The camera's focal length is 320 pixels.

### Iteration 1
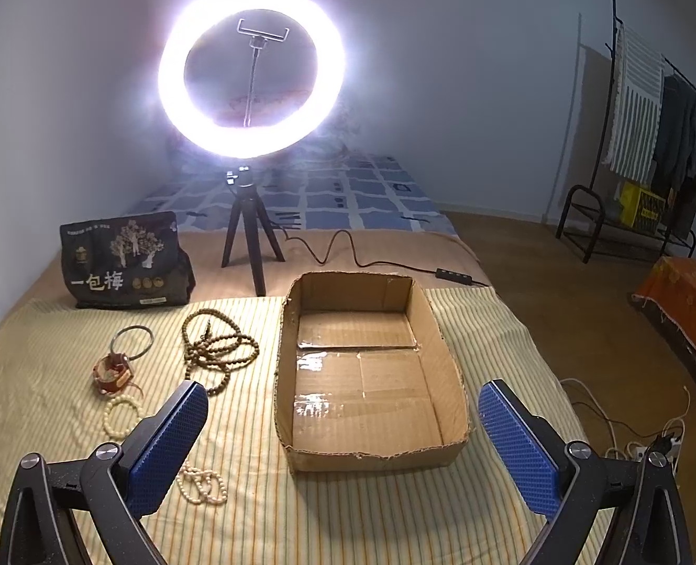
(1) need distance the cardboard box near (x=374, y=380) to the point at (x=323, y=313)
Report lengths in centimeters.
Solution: roughly 13.2 cm

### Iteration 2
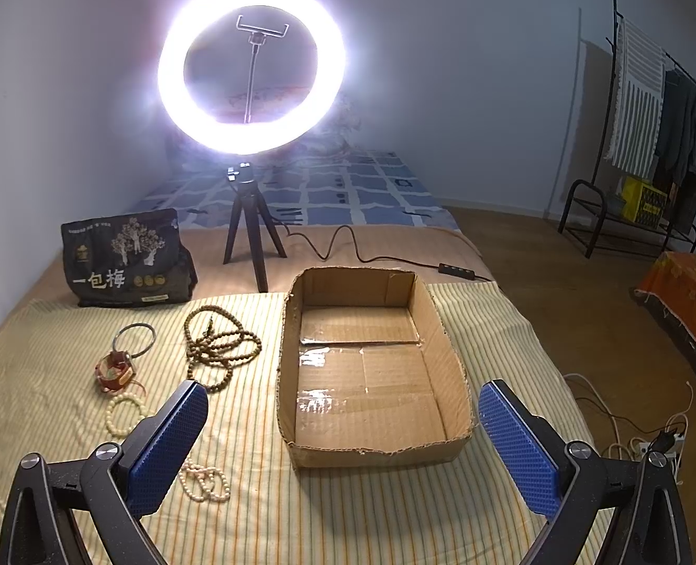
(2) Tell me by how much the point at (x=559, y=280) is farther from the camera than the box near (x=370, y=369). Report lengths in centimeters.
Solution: roughly 86.5 cm

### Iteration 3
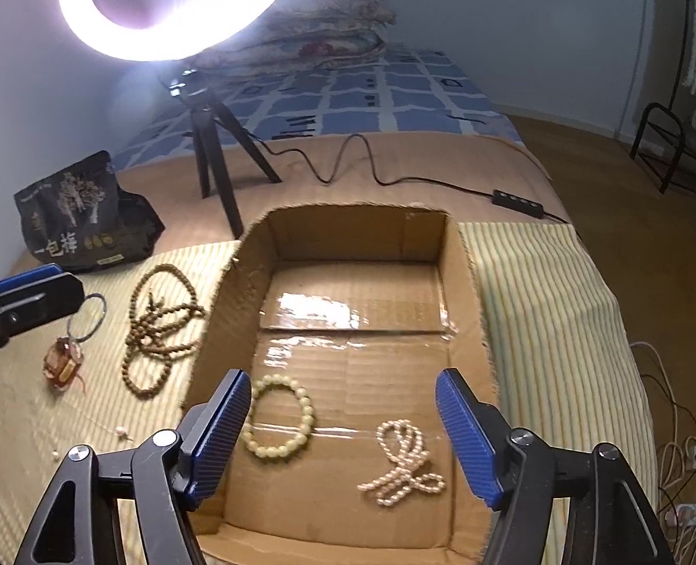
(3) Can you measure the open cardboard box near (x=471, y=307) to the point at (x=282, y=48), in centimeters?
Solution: roughly 106.2 cm
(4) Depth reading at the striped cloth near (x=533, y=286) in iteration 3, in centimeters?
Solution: roughly 26.9 cm

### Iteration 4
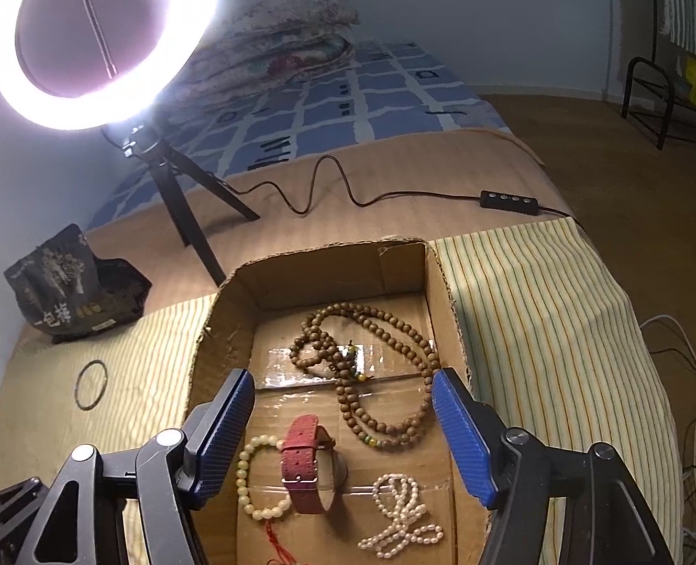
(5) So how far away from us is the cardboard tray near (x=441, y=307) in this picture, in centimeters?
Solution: roughly 21.4 cm
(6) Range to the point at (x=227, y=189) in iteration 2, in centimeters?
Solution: roughly 96.1 cm
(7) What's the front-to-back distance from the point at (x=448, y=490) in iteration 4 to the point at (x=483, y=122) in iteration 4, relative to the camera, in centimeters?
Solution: roughly 31.3 cm
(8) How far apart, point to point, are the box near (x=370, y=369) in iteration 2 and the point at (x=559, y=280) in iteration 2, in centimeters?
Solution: roughly 127.9 cm
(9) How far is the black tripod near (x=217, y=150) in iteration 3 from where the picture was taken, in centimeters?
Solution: roughly 31.7 cm
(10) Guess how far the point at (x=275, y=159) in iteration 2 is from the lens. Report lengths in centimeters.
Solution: roughly 119.0 cm
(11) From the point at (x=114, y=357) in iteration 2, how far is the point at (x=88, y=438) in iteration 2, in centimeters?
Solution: roughly 12.3 cm
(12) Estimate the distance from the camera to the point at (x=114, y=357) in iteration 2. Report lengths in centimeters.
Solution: roughly 33.9 cm
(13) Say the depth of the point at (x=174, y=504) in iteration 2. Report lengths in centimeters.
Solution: roughly 21.4 cm
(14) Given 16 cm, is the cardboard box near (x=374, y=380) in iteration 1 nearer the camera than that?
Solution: nope
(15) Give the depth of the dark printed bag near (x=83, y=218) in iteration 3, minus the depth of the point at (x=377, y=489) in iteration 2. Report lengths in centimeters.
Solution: 4.6 cm
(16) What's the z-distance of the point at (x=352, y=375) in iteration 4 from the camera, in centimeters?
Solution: roughly 22.8 cm
